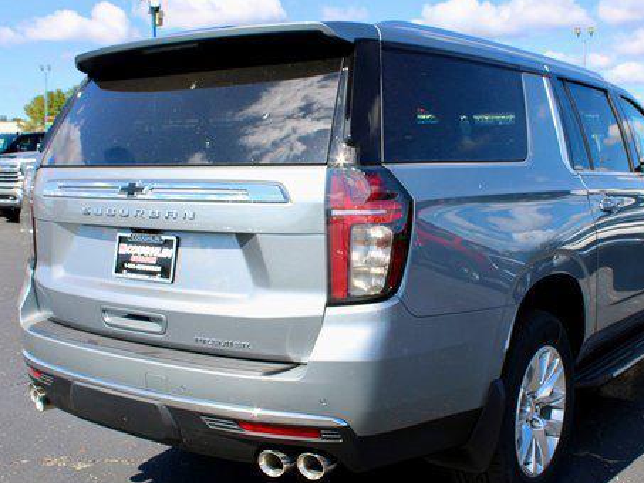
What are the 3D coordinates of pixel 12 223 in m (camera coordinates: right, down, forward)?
(-6.45, -0.37, 17.11)

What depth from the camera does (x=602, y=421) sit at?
4.45 m

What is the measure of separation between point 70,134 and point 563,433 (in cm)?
255

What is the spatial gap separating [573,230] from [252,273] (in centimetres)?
163

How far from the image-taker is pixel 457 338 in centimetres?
278

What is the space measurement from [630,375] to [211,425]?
3.68 m

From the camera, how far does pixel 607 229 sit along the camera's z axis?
13.0 feet

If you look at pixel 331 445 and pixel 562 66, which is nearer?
pixel 331 445

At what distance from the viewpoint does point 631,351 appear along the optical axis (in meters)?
4.38

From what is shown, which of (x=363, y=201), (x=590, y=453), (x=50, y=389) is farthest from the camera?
(x=590, y=453)

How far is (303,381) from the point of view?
2.56 m

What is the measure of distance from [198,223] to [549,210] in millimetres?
1554

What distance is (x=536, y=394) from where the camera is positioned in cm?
336

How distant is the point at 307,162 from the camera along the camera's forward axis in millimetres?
2651

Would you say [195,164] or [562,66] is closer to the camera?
[195,164]

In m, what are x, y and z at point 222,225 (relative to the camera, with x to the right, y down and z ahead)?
(-0.34, -0.06, 2.74)

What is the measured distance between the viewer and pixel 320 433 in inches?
102

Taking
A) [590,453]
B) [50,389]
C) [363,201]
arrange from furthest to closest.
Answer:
[590,453] → [50,389] → [363,201]

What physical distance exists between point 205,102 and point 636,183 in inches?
105

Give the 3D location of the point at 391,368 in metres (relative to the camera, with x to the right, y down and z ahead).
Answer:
(0.22, 0.41, 2.56)

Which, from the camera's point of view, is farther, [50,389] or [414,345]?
[50,389]

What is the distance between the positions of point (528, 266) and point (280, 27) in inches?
52.5

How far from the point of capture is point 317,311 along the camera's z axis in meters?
2.58
